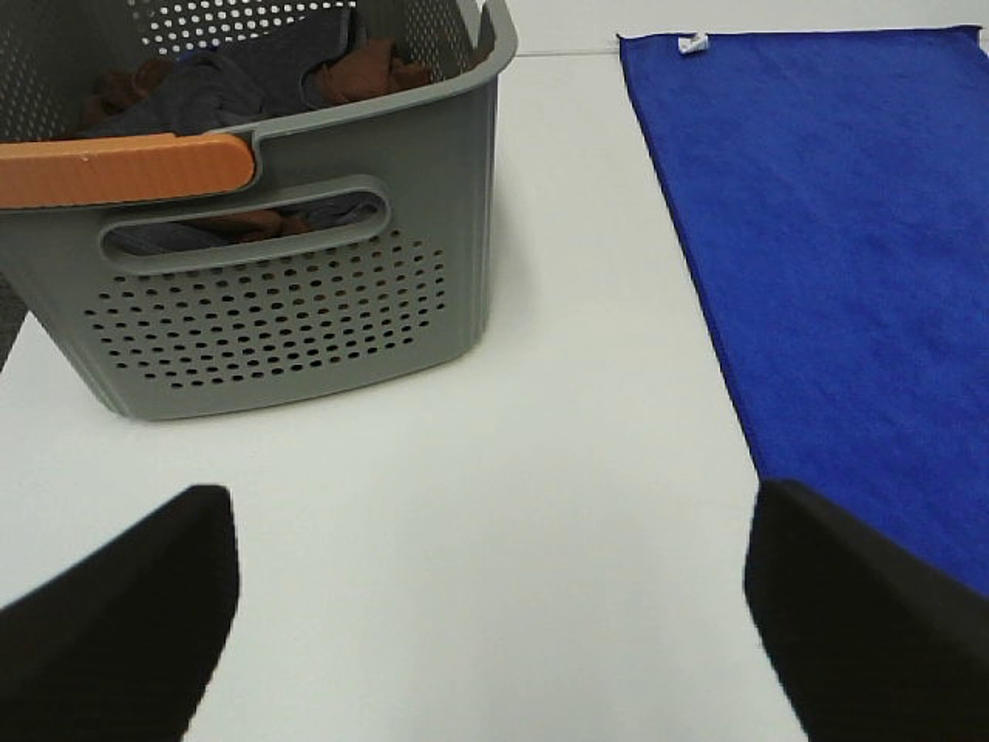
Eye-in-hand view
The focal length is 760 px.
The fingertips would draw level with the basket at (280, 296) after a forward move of 254 mm.
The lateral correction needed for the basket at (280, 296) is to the left.
